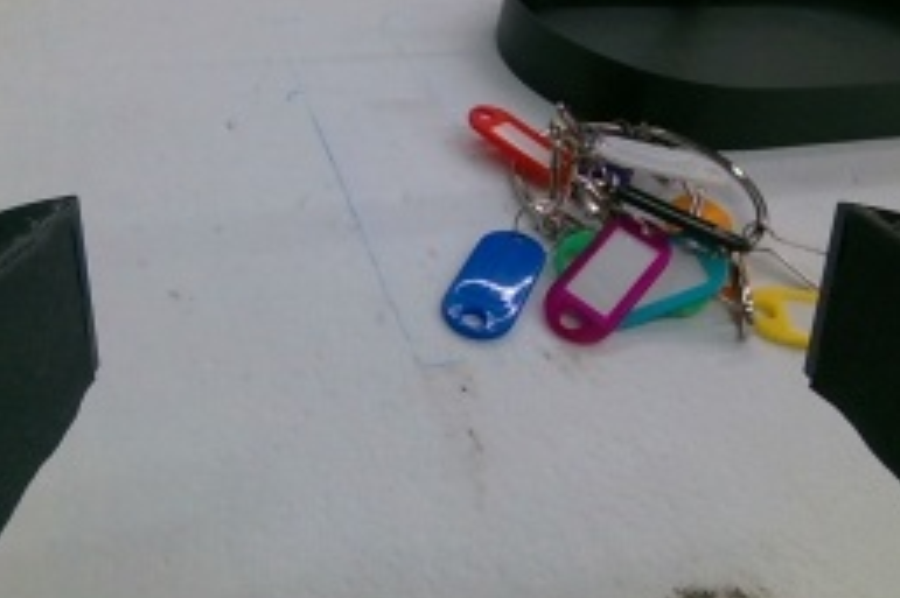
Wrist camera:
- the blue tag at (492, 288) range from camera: 227 mm.
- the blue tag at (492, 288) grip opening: 20 mm.
